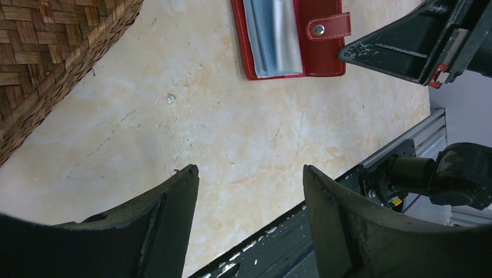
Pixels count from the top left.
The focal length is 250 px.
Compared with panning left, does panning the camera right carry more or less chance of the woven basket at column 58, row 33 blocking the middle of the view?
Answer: less
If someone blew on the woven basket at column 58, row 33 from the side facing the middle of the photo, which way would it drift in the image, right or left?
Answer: left
